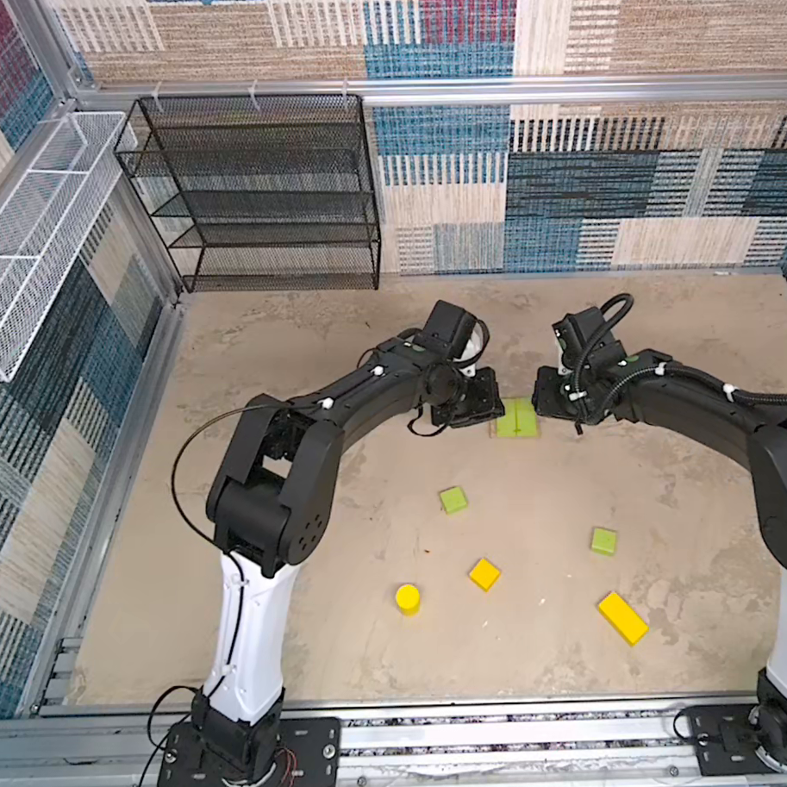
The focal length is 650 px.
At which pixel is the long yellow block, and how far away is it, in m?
(614, 608), 0.846 m
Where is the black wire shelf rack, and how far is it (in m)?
(245, 195), 1.126 m
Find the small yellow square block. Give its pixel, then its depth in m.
(484, 574), 0.874 m
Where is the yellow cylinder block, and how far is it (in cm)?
(409, 600), 83.9 cm
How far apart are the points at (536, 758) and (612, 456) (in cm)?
42.0
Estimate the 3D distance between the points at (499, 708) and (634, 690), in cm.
16.6
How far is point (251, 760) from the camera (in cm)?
66.2
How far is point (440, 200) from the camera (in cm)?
114.3
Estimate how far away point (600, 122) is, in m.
1.03
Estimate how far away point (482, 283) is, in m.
1.23
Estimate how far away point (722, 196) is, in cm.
115.1
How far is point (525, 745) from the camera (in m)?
0.77
